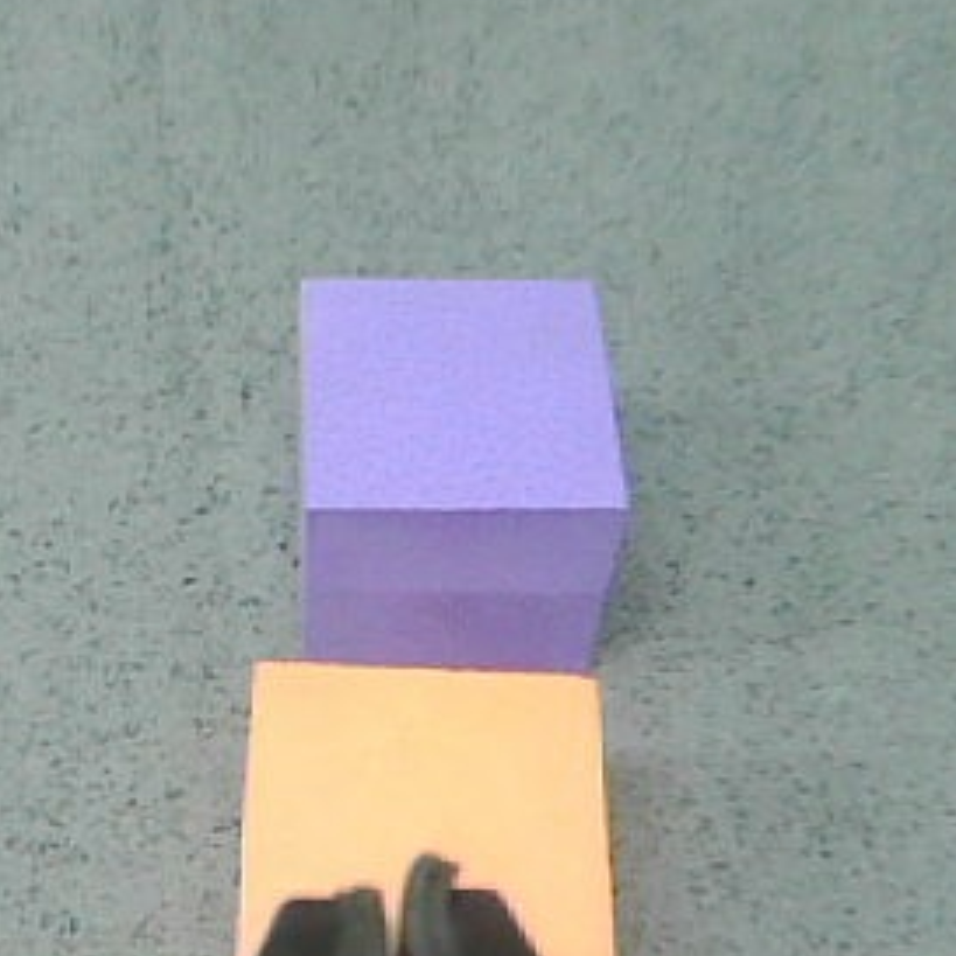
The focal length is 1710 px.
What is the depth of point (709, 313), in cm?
43.9
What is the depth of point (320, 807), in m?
0.282
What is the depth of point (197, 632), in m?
0.374
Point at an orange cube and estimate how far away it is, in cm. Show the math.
Position in the image: (372, 765)
Endpoints: (242, 833), (606, 853)
Apparent span = sqrt((606 - 242)^2 + (853 - 833)^2) = 365 px
True span: about 5.9 cm
Depth = focal length * true span / apparent span = 1710 * 5.9 / 365 = 27.6 cm
